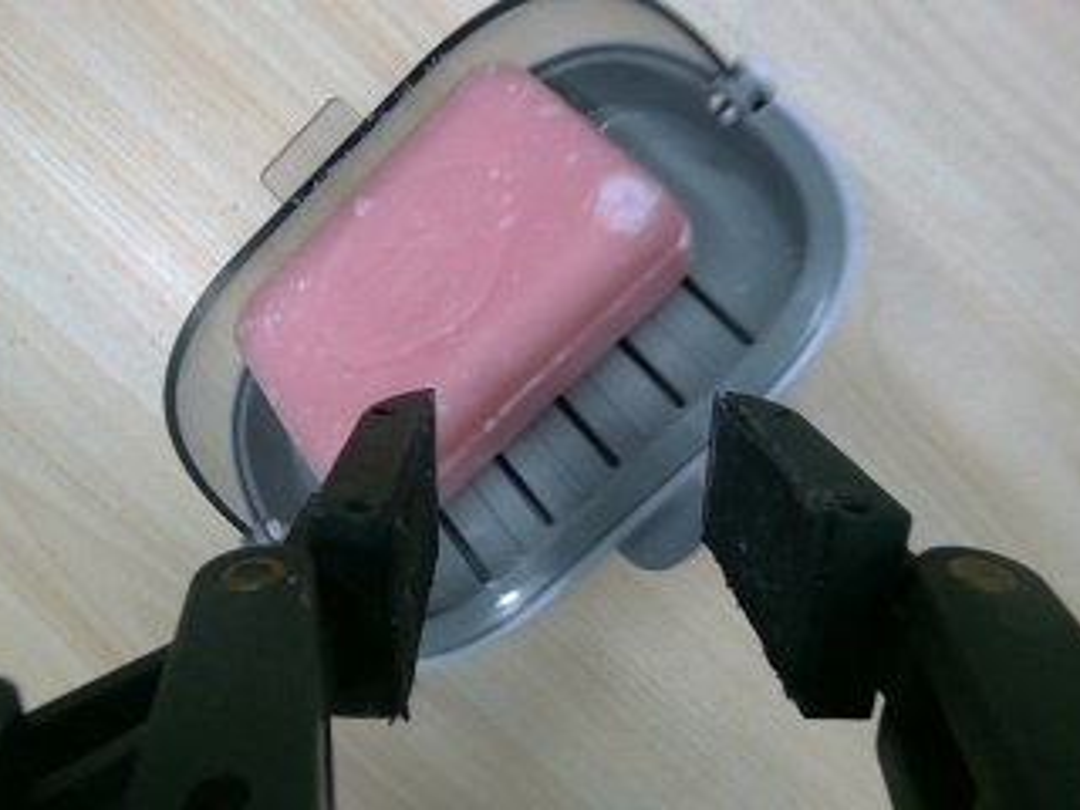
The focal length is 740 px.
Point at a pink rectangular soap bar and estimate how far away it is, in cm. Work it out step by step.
Location: (501, 251)
Endpoints: (301, 451), (608, 143)
Span in the image = sqrt((608 - 301)**2 + (451 - 143)**2) = 435 px
True span ~ 9.4 cm
Depth = focal length * true span / span in the image = 740 * 9.4 / 435 = 16.0 cm
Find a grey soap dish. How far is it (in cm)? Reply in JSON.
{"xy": [588, 447], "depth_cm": 17.3}
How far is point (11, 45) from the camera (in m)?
0.183
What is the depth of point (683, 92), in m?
0.168
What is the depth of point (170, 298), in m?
0.188
